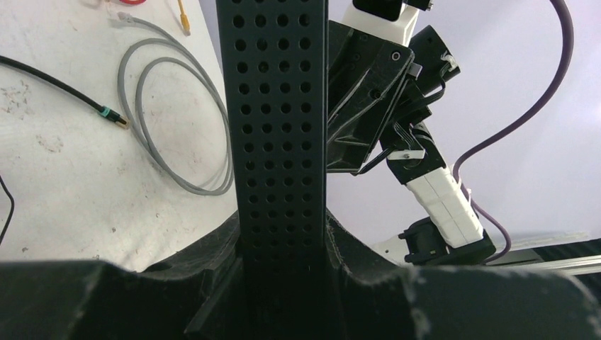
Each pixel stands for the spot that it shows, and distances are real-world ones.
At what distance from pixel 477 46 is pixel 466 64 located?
0.158 ft

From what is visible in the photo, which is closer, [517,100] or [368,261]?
[368,261]

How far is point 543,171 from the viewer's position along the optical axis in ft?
2.784

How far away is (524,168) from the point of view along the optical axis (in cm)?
85.0

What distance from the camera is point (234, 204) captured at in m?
0.675

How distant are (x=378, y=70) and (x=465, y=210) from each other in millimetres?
293

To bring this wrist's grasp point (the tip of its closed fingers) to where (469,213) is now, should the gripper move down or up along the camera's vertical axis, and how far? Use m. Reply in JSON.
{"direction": "down", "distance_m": 0.039}

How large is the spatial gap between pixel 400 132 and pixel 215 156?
0.412m

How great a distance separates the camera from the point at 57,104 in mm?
314

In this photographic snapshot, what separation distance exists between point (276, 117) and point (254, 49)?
1.7cm

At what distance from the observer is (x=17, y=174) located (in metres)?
0.264

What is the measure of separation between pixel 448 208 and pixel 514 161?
593mm

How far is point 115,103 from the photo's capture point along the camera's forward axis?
39.4 cm

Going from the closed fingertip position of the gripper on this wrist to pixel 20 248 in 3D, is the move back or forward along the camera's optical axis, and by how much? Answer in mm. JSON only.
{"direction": "forward", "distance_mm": 105}

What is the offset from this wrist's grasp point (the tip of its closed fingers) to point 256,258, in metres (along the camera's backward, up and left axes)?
(0.069, -0.005, 0.006)

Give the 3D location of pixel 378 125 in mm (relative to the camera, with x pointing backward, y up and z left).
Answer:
(-239, 38, -62)

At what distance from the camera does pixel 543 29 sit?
0.740 metres

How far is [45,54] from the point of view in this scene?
12.31 inches

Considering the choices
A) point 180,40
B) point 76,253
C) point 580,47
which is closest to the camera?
point 76,253

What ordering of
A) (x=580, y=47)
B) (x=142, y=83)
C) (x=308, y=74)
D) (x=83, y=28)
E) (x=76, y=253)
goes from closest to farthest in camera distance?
(x=308, y=74), (x=76, y=253), (x=83, y=28), (x=142, y=83), (x=580, y=47)

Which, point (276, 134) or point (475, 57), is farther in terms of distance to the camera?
point (475, 57)

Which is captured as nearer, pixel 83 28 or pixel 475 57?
pixel 83 28

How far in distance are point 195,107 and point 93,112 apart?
252 mm

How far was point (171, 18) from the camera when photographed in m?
0.577

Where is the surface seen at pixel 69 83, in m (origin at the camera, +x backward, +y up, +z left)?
(-0.332, 0.099, 0.252)

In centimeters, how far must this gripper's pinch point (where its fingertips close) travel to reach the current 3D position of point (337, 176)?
70.7

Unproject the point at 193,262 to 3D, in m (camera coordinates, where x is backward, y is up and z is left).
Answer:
(-0.078, -0.023, 0.027)
